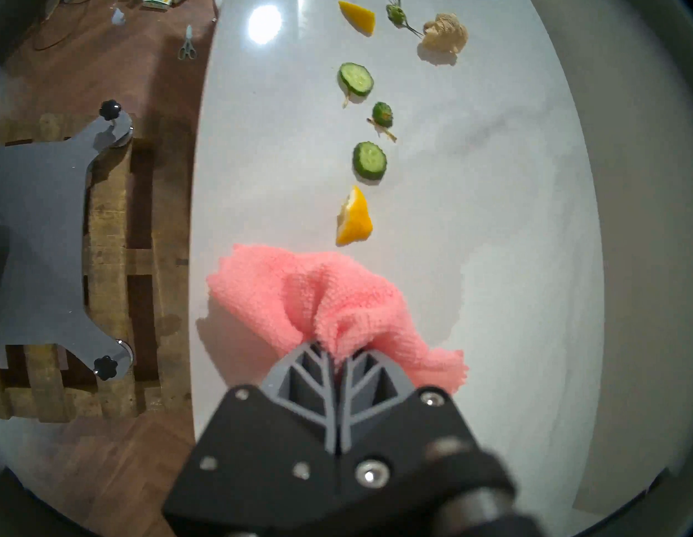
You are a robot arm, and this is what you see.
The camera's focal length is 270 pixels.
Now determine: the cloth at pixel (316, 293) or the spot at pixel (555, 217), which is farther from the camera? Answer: The spot at pixel (555, 217)
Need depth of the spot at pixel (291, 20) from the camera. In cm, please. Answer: 16.6 cm
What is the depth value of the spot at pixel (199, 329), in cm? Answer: 13.1 cm
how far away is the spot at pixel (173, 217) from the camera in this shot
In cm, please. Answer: 82.3 cm
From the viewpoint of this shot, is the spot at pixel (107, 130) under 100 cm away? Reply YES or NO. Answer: YES
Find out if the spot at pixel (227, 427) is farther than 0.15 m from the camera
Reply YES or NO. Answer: NO
